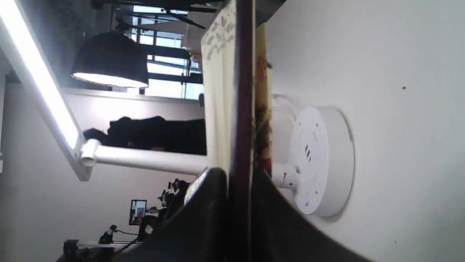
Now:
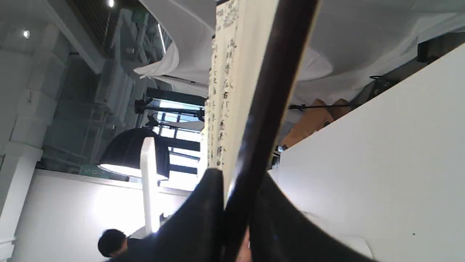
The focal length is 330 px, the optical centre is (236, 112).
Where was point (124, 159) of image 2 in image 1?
[98, 67]
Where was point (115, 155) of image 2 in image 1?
[88, 63]
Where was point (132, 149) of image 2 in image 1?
[104, 56]
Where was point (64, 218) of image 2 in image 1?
[47, 129]
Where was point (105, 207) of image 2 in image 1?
[88, 117]
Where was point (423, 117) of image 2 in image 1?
out of view
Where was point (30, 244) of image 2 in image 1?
[17, 156]
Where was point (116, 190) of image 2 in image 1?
[97, 100]
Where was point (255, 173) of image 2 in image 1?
on the gripper
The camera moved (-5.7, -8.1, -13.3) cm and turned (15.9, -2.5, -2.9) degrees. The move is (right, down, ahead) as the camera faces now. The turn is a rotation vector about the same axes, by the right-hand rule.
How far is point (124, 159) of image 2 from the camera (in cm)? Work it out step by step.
Match in image 1: (98, 67)
Lens distortion: small
Corrected for the turn = (98, 67) rotated by (-15.9, 2.5, 2.9) degrees = (115, 153)
Parallax in x = 115 − 124 = -9 px, too small to triangulate
Estimated depth ≈ 356.0 cm
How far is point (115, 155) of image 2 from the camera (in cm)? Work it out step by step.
Match in image 1: (88, 63)
Lens distortion: small
Corrected for the turn = (88, 63) rotated by (-15.9, 2.5, 2.9) degrees = (106, 148)
Parallax in x = 106 − 115 = -9 px, too small to triangulate
Estimated depth ≈ 369.1 cm
